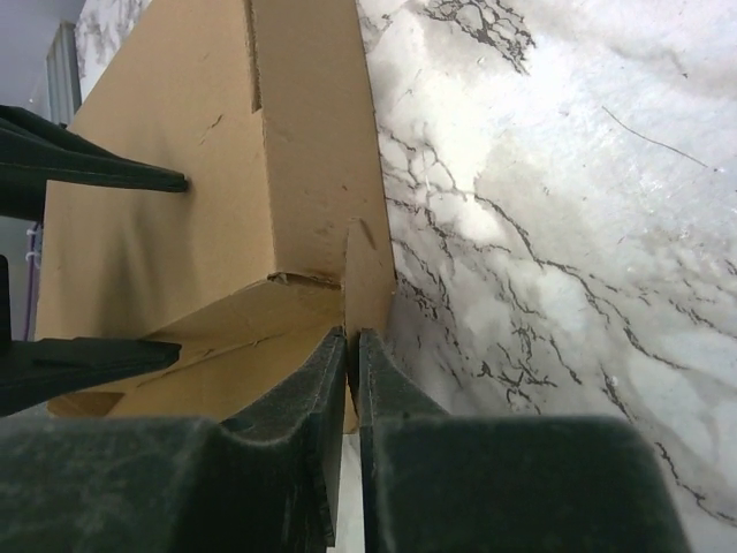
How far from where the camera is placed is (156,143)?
208 mm

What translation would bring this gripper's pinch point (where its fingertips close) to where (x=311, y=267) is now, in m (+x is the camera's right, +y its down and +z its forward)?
(-0.014, -0.023, 0.000)

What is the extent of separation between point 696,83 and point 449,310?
101 millimetres

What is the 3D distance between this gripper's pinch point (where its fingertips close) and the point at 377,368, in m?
0.04

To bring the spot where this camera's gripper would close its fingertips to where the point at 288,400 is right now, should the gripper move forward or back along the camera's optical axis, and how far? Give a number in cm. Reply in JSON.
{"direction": "back", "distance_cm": 6.2}

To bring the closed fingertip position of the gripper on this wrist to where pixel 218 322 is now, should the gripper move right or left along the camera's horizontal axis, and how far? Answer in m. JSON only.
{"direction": "left", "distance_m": 0.056}

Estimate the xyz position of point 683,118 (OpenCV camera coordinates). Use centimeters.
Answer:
(8.8, -4.6, 12.6)

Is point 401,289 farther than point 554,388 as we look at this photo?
Yes

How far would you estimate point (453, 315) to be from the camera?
0.548ft

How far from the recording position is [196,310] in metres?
0.17

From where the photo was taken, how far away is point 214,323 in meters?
0.18

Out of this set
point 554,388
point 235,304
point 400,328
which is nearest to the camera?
point 554,388

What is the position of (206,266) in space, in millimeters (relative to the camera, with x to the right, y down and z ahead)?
(-60, -5, 164)

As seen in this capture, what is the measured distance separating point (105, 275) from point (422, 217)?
0.17m

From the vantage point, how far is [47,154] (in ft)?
0.49

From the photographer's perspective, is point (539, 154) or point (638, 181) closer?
point (638, 181)

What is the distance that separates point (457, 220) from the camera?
0.559 feet

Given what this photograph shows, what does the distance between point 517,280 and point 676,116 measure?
6.5cm

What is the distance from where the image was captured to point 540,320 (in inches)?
5.74

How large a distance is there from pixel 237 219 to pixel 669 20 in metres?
0.15

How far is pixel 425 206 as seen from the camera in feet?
0.59

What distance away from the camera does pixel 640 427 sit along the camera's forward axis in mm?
124

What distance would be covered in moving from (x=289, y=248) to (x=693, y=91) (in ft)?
0.41

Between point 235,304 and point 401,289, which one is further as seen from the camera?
point 401,289

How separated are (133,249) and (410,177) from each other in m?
0.13

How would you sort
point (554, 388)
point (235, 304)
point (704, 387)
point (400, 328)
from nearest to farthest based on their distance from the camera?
point (704, 387) < point (554, 388) < point (235, 304) < point (400, 328)

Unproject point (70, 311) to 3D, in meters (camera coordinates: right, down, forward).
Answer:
(-0.180, 0.019, 0.266)
